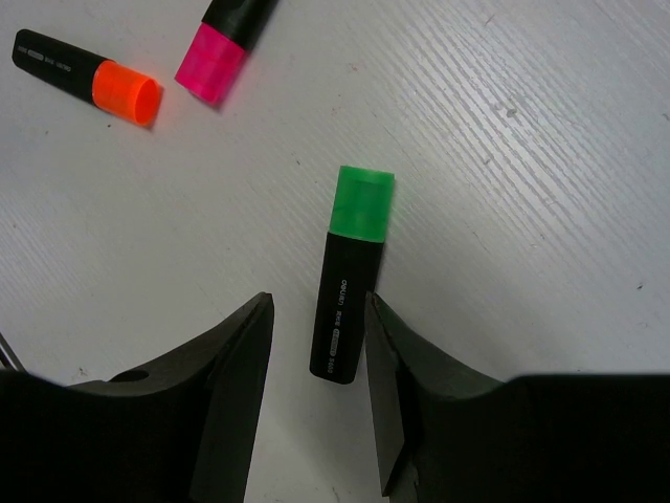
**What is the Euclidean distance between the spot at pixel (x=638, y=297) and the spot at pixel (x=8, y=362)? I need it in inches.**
~15.2 in

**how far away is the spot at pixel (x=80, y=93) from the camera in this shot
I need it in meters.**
~0.234 m

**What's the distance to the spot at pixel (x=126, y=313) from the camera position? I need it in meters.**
~0.255 m

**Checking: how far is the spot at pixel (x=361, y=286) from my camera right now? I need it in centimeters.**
~19.4 cm

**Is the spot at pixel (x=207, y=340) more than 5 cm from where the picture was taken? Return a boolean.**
True

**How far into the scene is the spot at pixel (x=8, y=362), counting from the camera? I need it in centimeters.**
~29.2 cm

